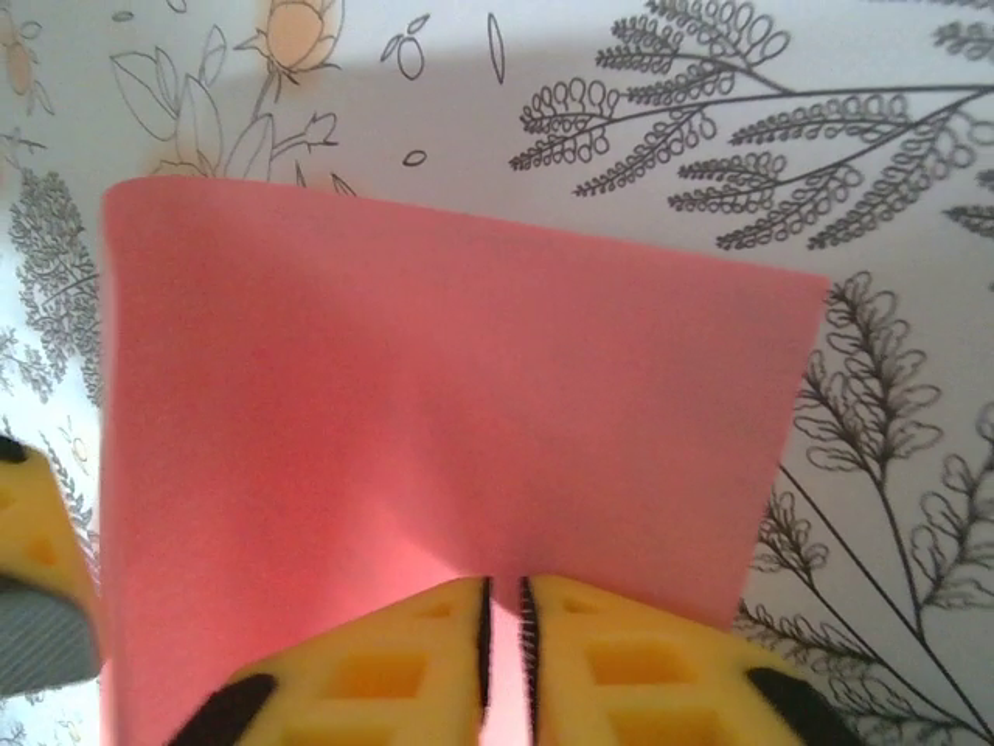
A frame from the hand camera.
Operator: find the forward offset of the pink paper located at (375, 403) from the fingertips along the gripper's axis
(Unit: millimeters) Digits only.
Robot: 21
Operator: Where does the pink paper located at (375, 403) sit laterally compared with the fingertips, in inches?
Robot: 0.9 left
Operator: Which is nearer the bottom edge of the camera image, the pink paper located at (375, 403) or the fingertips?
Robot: the fingertips
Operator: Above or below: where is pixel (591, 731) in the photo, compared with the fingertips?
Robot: below
